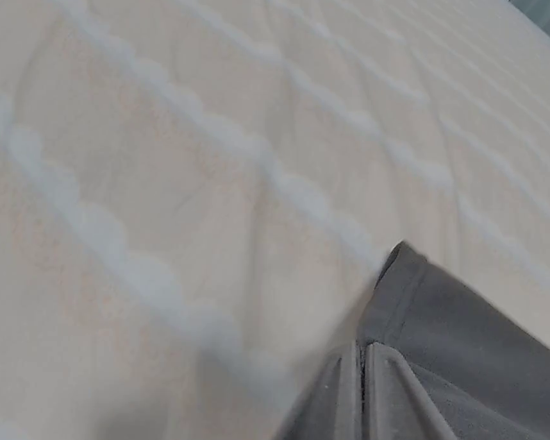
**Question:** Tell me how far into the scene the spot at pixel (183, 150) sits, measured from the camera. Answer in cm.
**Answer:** about 15.7 centimetres

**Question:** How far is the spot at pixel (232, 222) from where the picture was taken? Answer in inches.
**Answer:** about 5.7 inches

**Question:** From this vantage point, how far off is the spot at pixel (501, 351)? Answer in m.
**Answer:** about 0.139 metres

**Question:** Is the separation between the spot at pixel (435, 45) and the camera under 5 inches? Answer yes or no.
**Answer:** no

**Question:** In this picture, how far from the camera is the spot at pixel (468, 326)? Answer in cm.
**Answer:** about 14.1 centimetres

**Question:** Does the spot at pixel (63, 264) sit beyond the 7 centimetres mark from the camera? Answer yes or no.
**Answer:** yes

